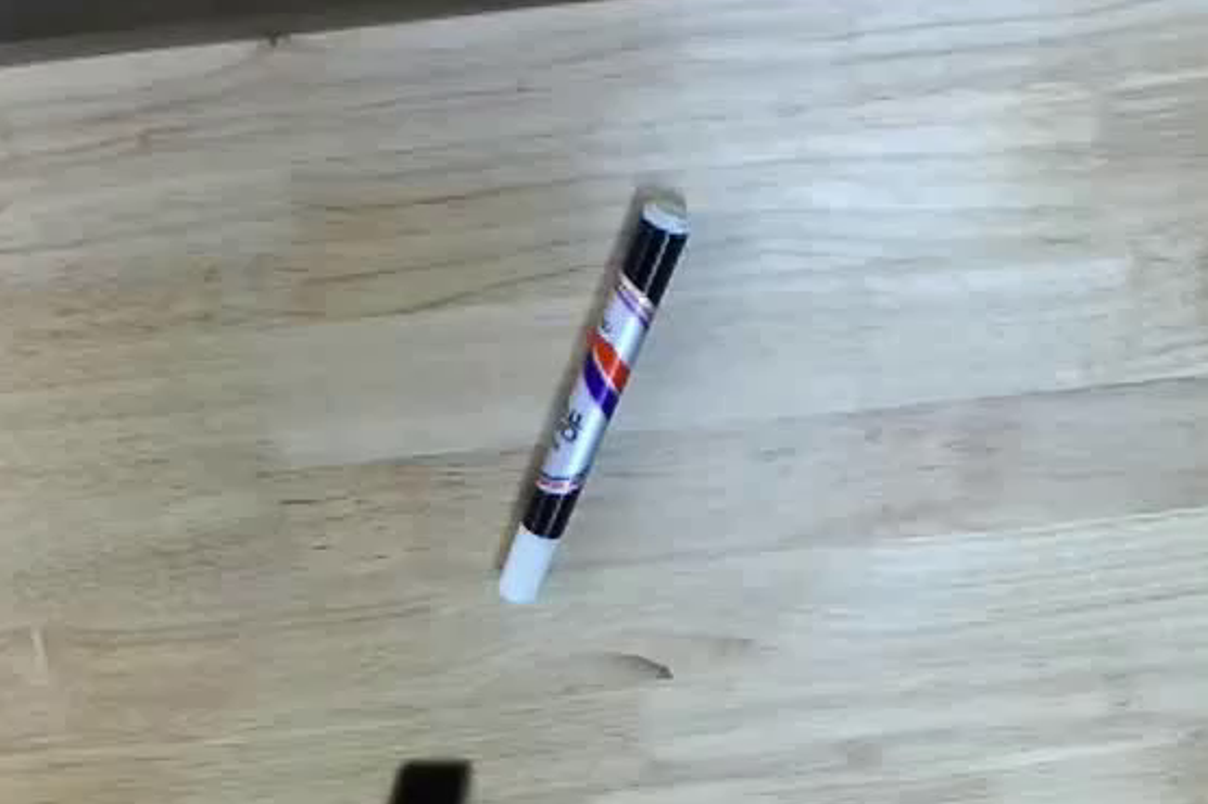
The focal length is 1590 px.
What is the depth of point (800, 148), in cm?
48.2
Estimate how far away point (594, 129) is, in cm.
47.6
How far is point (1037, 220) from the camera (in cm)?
49.7
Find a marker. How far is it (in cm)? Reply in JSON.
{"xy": [657, 233], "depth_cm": 47.9}
